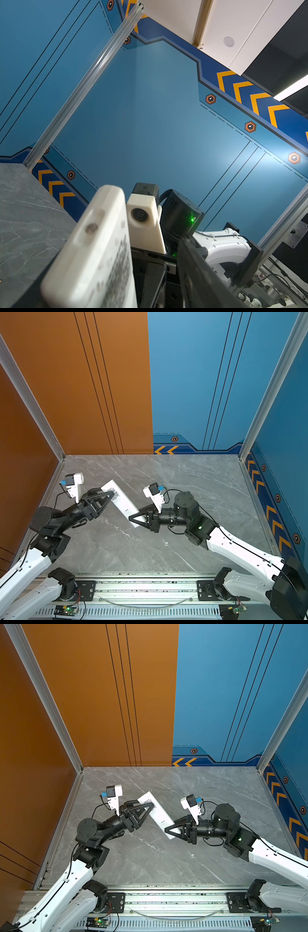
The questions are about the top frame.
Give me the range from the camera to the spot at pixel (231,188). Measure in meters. 0.779
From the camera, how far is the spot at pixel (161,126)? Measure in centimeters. 81.2
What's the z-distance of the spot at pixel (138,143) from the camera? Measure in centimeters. 81.4
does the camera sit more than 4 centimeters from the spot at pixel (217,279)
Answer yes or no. yes
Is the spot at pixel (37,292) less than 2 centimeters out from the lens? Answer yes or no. no
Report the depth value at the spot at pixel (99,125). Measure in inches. 32.8
